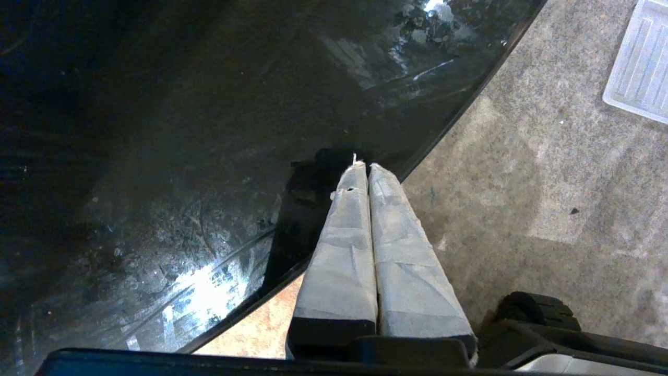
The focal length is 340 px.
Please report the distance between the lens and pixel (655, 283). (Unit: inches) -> 23.4
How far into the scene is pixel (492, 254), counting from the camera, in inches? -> 23.1
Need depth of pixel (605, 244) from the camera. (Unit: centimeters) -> 58.8
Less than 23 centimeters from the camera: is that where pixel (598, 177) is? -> No.
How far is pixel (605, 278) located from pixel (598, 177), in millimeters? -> 179
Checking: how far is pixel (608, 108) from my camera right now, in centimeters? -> 57.2
